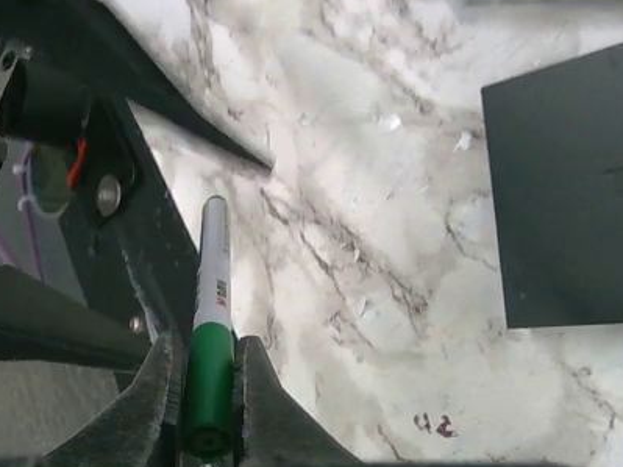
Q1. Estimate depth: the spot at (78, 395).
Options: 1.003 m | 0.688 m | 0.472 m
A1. 0.472 m

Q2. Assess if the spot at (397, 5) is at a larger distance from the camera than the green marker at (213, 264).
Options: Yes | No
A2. Yes

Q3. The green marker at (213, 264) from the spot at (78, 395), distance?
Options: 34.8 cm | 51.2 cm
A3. 34.8 cm

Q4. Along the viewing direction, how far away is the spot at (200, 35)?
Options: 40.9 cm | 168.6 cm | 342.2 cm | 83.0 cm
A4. 40.9 cm

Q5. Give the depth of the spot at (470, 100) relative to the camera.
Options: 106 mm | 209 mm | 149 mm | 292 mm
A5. 292 mm

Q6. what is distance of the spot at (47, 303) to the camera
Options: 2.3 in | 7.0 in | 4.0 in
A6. 7.0 in

